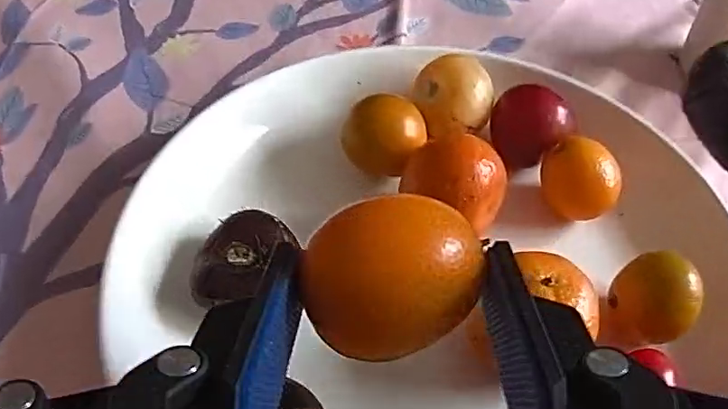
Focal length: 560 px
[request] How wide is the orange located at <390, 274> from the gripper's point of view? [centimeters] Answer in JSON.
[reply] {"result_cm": 3.8}
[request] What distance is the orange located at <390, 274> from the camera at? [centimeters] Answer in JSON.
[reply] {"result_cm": 10.3}
